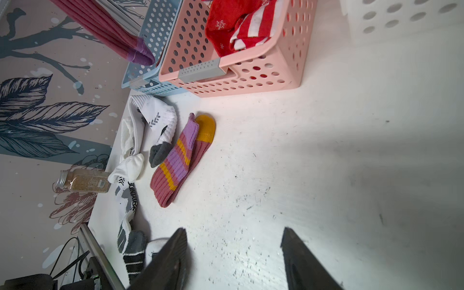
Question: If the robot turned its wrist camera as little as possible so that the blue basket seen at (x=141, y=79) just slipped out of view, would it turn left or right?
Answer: right

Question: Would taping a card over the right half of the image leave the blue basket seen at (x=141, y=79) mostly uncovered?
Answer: yes

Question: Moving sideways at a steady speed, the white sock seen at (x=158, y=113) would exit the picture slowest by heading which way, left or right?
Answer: right

